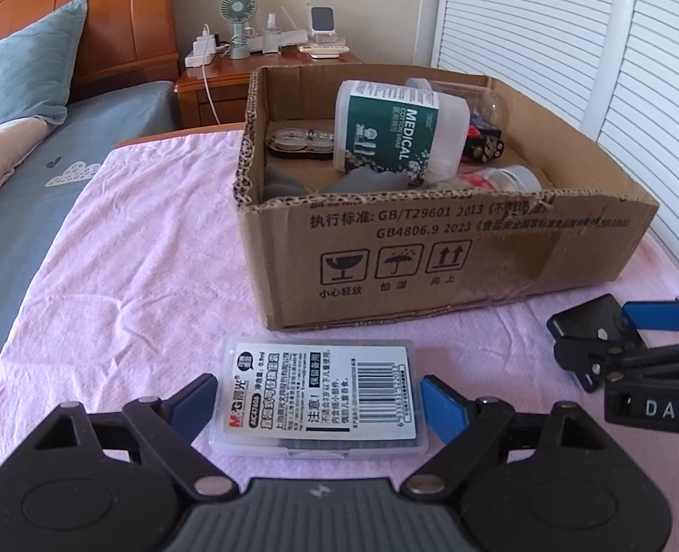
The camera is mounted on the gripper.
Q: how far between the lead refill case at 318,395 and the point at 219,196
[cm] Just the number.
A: 18.1
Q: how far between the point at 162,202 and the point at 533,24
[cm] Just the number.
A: 85.9
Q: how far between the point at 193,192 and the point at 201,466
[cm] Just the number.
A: 24.1
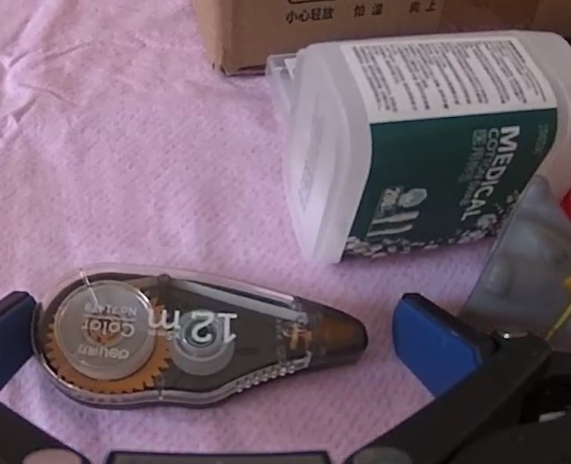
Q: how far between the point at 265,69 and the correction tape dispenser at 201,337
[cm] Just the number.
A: 12.2
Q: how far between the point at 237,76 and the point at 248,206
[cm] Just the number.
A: 6.6
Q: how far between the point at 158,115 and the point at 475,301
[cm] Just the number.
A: 13.1
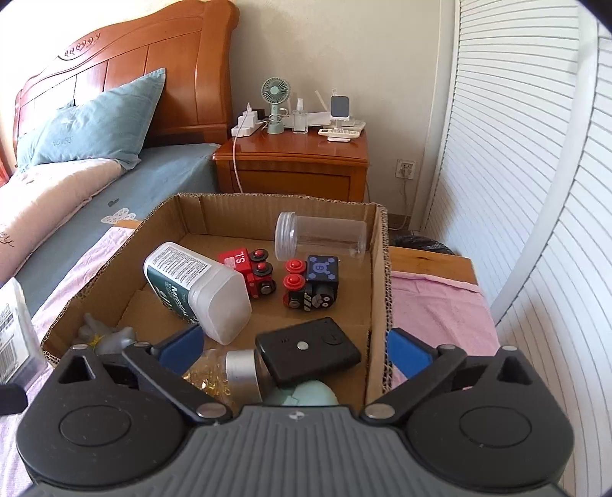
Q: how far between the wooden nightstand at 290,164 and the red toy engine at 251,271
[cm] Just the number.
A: 61.9
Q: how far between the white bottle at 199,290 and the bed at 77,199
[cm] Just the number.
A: 73.8
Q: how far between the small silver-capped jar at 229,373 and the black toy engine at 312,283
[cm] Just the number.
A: 11.3
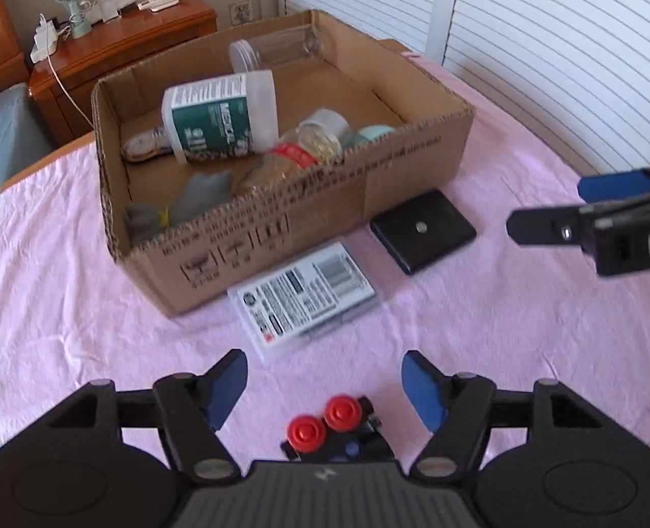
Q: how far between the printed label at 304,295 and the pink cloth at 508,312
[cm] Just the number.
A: 13.9
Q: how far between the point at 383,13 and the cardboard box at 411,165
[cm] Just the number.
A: 71.7
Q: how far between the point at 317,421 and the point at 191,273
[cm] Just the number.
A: 10.9
